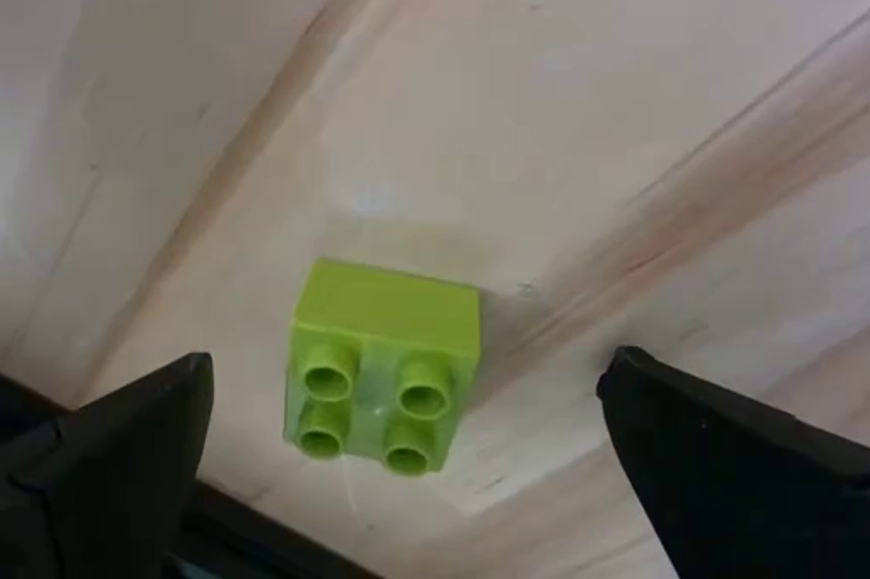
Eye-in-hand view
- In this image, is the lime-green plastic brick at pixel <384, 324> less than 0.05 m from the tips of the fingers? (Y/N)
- Y.
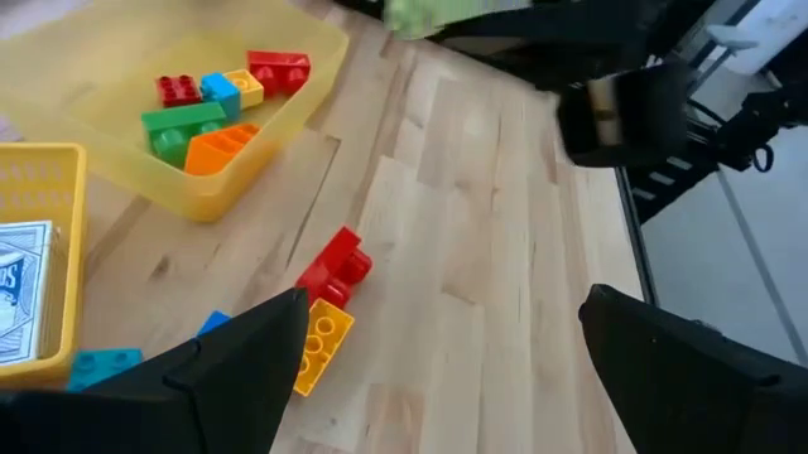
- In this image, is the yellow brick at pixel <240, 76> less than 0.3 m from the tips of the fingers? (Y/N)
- N.
